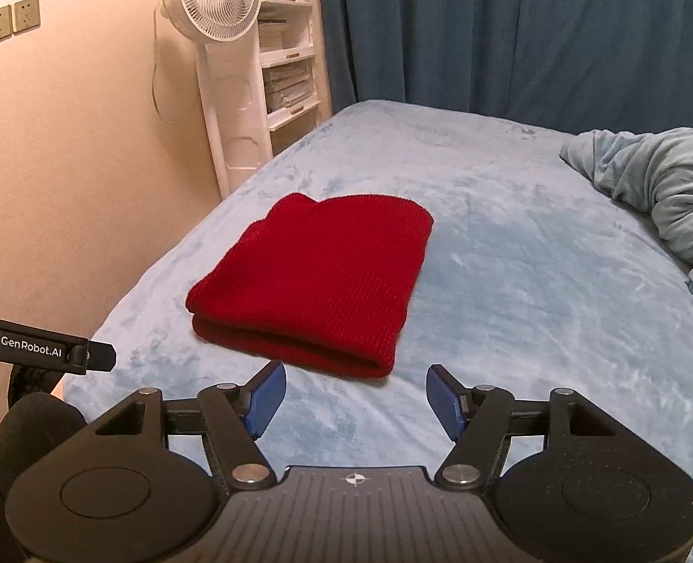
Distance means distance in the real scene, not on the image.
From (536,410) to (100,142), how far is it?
42.94 inches

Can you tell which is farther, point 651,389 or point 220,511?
point 651,389

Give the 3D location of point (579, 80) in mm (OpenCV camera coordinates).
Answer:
(918, -807, 1016)

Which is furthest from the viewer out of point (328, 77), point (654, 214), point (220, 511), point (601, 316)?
point (328, 77)

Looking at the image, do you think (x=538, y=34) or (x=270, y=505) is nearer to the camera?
(x=270, y=505)

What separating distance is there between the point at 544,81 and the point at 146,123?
1459 mm

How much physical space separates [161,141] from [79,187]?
0.351 meters

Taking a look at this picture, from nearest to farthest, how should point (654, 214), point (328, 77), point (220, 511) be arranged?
point (220, 511) → point (654, 214) → point (328, 77)

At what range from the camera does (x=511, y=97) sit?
48.27 inches

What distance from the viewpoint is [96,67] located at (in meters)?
0.652

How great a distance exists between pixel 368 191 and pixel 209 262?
370 mm

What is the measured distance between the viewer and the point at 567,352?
401 millimetres

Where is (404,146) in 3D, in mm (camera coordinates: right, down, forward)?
(167, -395, 978)

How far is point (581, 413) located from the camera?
7.3cm

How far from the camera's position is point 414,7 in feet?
3.578

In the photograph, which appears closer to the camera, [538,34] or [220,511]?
[220,511]

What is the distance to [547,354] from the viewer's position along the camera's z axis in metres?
0.401

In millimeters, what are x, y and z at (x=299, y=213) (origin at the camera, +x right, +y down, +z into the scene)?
(-72, -104, 533)

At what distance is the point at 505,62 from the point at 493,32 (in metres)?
0.138

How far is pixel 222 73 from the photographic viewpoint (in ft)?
3.293

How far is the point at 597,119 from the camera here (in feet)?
3.533

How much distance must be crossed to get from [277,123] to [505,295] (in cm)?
105.3

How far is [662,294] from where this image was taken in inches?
18.38
